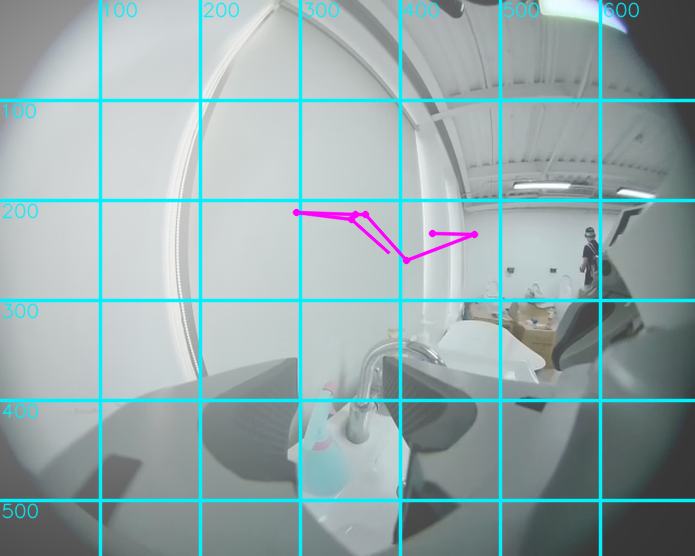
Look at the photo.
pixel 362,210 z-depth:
24.0 inches
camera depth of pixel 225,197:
10.7 inches
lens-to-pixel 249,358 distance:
12.5 inches
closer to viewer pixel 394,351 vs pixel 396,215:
Pixel 394,351
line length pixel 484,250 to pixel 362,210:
162.3 inches
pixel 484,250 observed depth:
125.3 inches
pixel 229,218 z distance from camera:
11.2 inches
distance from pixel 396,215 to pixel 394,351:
31.3 inches
